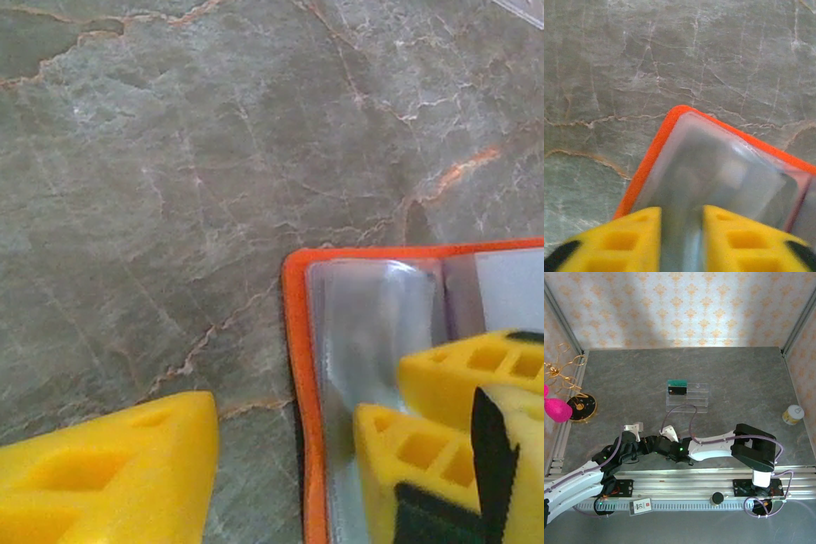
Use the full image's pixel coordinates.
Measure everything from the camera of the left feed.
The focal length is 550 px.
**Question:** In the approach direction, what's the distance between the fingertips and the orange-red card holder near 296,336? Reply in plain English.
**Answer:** In the pointing direction, the distance still to close between the jaws and the orange-red card holder near 296,336 is 56 mm.

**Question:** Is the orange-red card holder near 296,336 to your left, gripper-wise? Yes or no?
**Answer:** Yes

